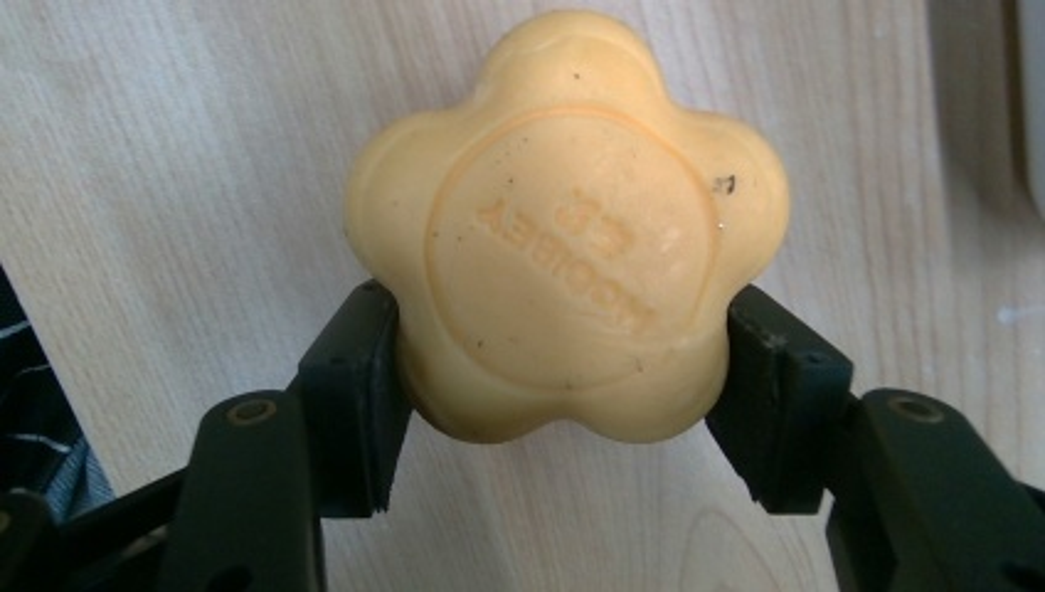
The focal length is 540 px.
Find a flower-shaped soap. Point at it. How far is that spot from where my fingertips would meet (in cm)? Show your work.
Where the fingertips would meet: pixel (564, 326), depth ~ 11.2 cm
Flower-shaped soap: pixel (568, 208), depth ~ 6.7 cm
Ahead = object depth - fingertip depth = 6.7 - 11.2 = -4.5 cm
Right of the fingertips ~ -0.3 cm
Down from the fingertips ~ -1.7 cm
Straight-line distance = sqrt(ahead**2 + right**2 + down**2) = sqrt((-4.5)**2 + (-0.3)**2 + (-1.7)**2) = 4.8 cm
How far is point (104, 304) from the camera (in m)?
0.112
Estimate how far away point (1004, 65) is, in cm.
10.8
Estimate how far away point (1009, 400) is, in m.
0.121
